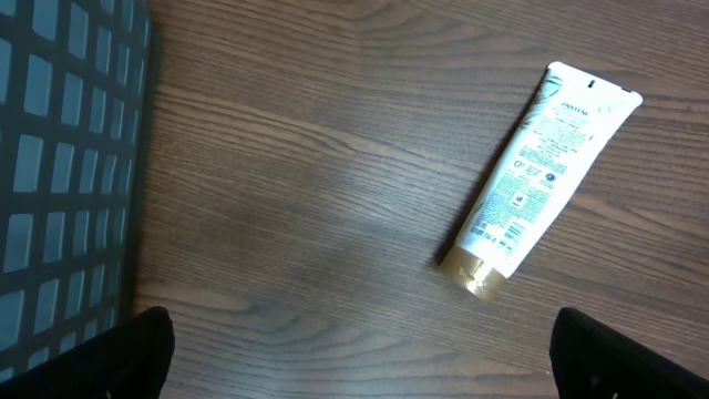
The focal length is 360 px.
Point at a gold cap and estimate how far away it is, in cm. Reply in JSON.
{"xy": [473, 275], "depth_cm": 27.0}
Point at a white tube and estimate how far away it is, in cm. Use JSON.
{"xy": [582, 106], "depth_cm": 28.9}
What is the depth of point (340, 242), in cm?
31.2
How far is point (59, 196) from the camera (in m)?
0.189
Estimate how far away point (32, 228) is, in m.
0.172
